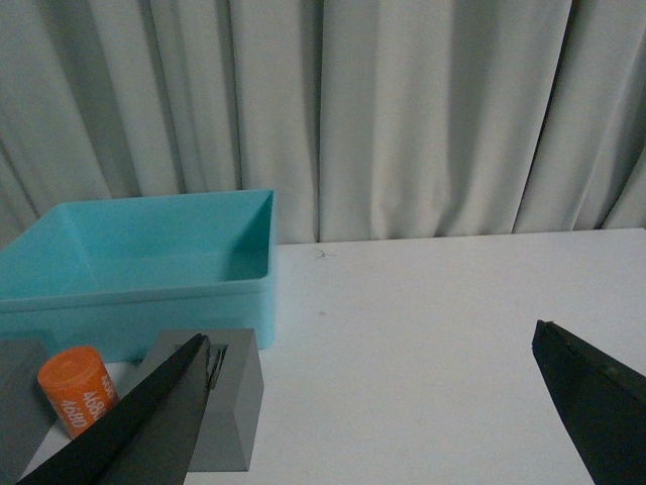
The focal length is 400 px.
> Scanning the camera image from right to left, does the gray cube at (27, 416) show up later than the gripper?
yes
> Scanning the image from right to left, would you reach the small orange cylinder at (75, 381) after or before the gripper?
after
